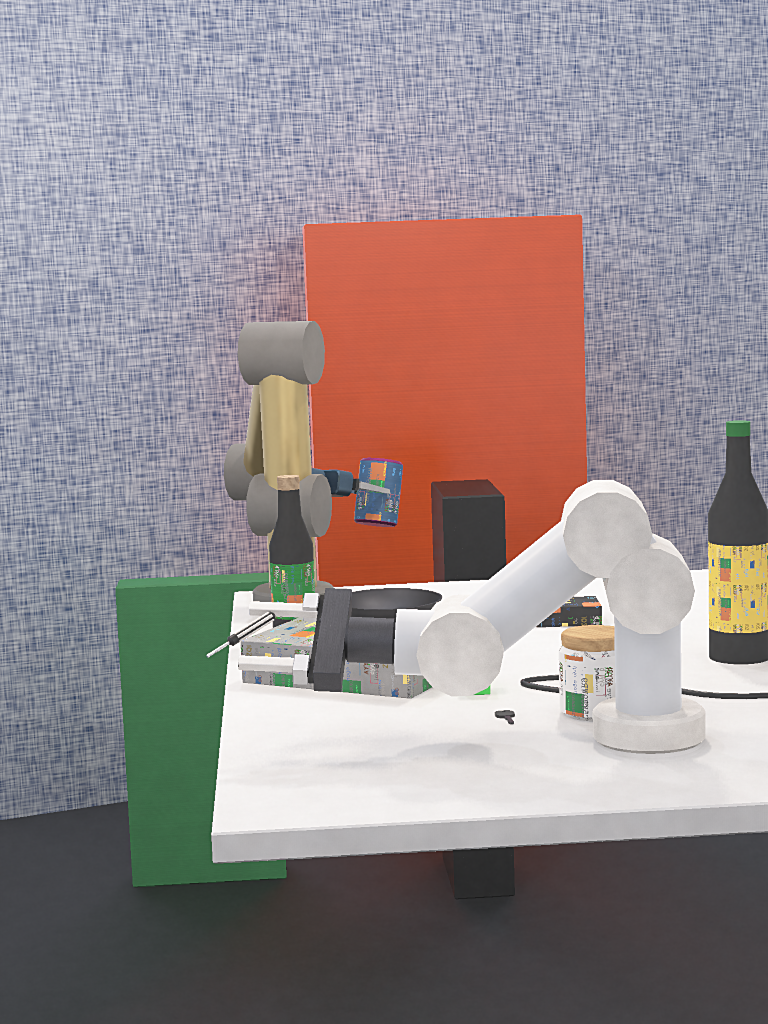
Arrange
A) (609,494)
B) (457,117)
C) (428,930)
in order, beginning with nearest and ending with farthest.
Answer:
(609,494) < (428,930) < (457,117)

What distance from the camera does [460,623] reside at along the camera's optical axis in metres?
1.831

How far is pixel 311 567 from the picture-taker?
237.8 centimetres

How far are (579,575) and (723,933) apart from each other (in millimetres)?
2064

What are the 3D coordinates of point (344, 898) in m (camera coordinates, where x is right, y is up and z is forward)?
(-0.089, -0.866, 3.937)

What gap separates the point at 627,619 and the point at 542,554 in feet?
0.364

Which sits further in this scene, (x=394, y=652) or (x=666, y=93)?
(x=666, y=93)

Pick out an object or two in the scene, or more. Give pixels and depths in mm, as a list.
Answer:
- bowl [391, 601]: 2595 mm
- bottle [738, 559]: 2178 mm

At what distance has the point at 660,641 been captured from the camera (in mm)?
1832

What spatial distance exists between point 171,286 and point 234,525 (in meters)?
0.658

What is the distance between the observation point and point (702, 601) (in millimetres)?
2589

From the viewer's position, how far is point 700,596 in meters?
2.626

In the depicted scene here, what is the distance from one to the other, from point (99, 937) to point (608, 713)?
2197 millimetres

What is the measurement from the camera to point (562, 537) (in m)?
1.832

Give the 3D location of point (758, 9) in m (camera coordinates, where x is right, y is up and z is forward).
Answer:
(1.092, 1.466, 5.124)

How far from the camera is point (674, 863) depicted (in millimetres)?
4084

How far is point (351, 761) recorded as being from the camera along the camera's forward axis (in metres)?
1.839

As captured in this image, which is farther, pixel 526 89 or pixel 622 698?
pixel 526 89
